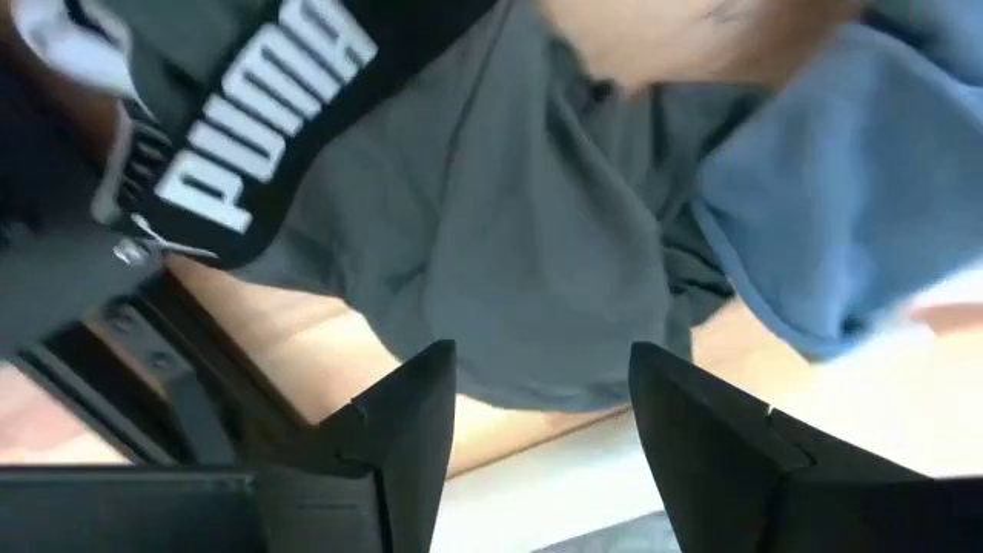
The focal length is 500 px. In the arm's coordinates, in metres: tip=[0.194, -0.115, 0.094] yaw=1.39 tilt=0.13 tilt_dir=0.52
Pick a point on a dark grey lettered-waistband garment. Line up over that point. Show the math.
Dark grey lettered-waistband garment: pixel (507, 231)
Going straight down, the gripper lands at: (514, 270)
Error right in the image ≈ -0.001 m
Error up in the image ≈ 0.013 m
Image right, in the arm's axes = (cos(yaw), sin(yaw)) = (cos(1.39), sin(1.39)) = (0.180, 0.984)
Image up, in the arm's axes = (-sin(yaw), cos(yaw)) = (-0.984, 0.180)
Move = error right * image right + error up * image up = -0.001 * (0.180, 0.984) + 0.013 * (-0.984, 0.180) = (-0.013, 0.001) m
Target = tip + move = (0.194, -0.115) + (-0.013, 0.001) = (0.181, -0.114) m
Length of the move = sqrt((-0.013)^2 + 0.001^2) = 0.013 m
Lined up already (within 0.02 m)? 0.013 < 0.02, so yes
